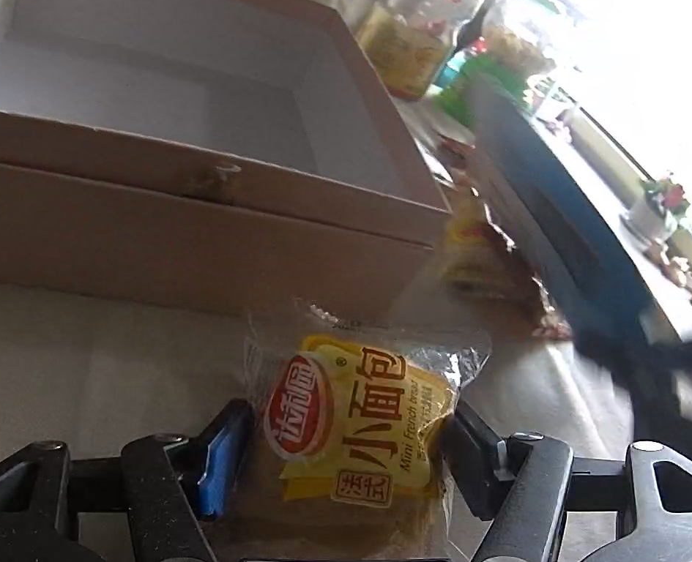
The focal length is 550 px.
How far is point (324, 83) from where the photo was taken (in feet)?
1.002

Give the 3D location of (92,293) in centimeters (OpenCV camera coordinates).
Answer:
(-8.7, 0.4, 17.5)

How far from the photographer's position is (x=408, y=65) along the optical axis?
0.443 meters

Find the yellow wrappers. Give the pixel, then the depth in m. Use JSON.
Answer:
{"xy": [476, 253], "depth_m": 0.290}

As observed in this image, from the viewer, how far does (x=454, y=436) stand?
12.1cm

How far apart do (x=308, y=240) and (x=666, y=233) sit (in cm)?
275.3

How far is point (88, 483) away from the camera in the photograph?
0.280 feet

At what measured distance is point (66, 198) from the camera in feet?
0.475

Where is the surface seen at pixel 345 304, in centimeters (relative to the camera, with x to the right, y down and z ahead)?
(0.0, 0.9, 21.2)

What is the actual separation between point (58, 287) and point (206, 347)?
0.056m

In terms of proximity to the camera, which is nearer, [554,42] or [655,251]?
[554,42]

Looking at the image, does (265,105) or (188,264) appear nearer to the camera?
(188,264)

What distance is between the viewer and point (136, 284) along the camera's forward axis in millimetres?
176

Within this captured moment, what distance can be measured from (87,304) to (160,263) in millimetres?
31

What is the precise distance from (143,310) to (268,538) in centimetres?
9.6

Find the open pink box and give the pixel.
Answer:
[151, 126]

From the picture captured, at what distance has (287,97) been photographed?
34.7cm

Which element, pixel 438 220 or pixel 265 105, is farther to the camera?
pixel 265 105

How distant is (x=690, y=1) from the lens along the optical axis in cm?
240.2

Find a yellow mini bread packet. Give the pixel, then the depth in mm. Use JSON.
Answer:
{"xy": [360, 432], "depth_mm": 122}
